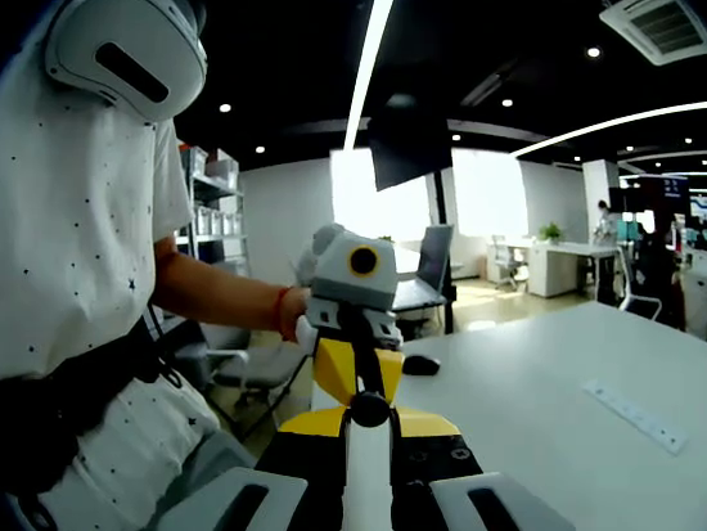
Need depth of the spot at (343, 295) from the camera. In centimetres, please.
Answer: Roughly 24.5 centimetres from the viewpoint.
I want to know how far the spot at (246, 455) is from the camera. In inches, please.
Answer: Looks like 10.1 inches.
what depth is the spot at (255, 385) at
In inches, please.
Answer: Close to 51.7 inches.
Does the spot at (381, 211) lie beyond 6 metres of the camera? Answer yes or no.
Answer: No
